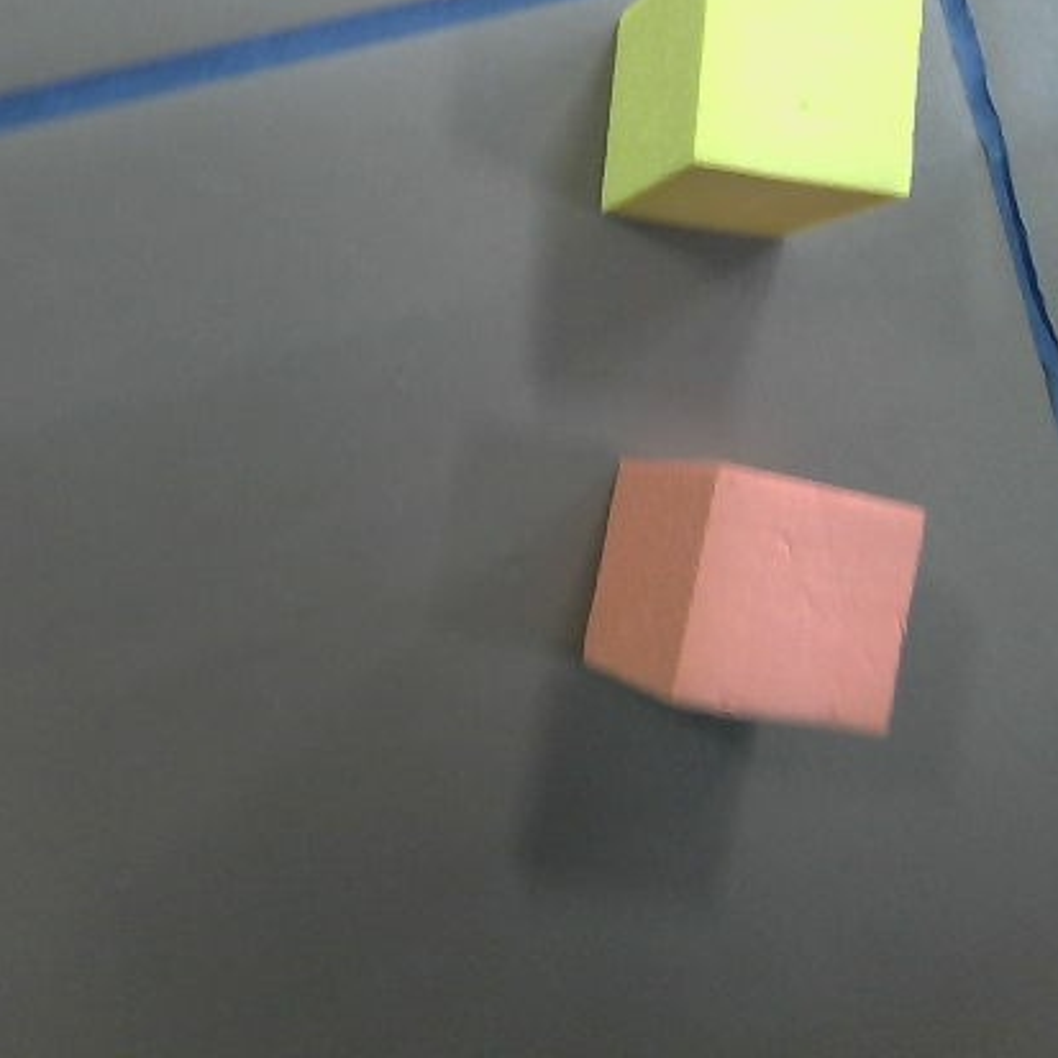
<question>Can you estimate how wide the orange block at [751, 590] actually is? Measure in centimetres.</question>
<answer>9</answer>
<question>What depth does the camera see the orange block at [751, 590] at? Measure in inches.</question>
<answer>12</answer>
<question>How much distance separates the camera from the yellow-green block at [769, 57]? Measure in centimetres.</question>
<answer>31</answer>
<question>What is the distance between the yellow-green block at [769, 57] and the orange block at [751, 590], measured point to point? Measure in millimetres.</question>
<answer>140</answer>
